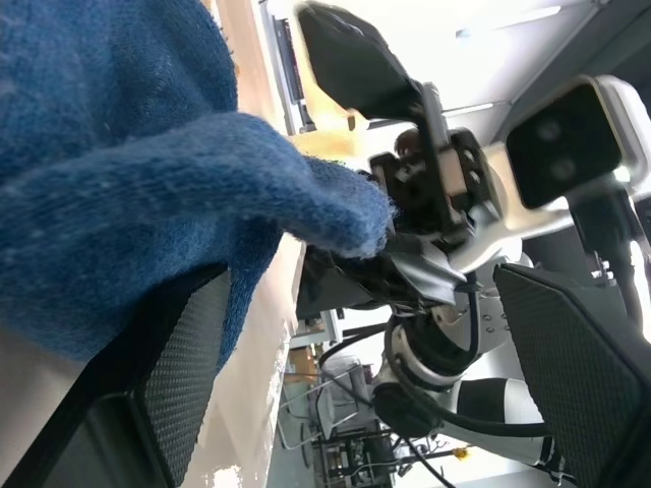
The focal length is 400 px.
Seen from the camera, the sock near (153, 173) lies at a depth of six centimetres.
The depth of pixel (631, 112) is fourteen centimetres.
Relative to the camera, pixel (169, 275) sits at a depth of eight centimetres.
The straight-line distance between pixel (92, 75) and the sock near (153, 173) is three centimetres.
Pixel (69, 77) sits seven centimetres from the camera.
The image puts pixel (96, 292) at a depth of seven centimetres.
